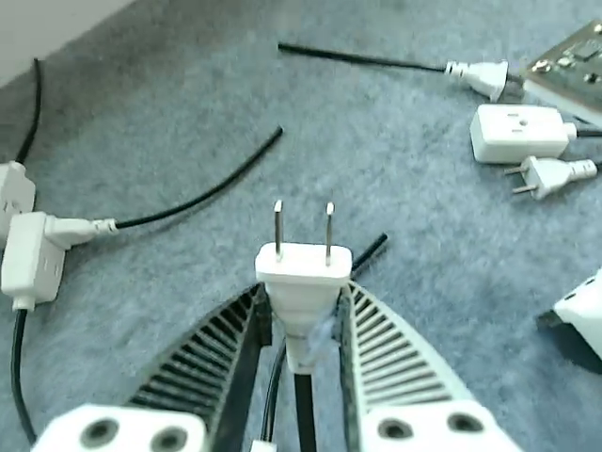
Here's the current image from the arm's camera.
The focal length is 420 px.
Q1. which of the two-prong plug located at [303, 265] and the point at [545, 30] does the camera see from farther away
A1. the point at [545, 30]

Q2. How far does the two-prong plug located at [303, 265] sit from the point at [545, 30]? I need it in meters. No need to be exact.
A2. about 0.30 meters

Q3. How far is the point at [138, 24] from where the picture was taken? I need it in meters. No need to be exact.
A3. about 0.38 meters

Q4. distance from the point at [188, 54] to the point at [138, 24]? I need it in meters. No need to be exact.
A4. about 0.07 meters

Q5. The point at [205, 402] or the point at [306, 220]: which one is nearer the camera?
A5. the point at [205, 402]

Q6. Which is closer: the point at [188, 54], the point at [81, 391]?
A6. the point at [81, 391]

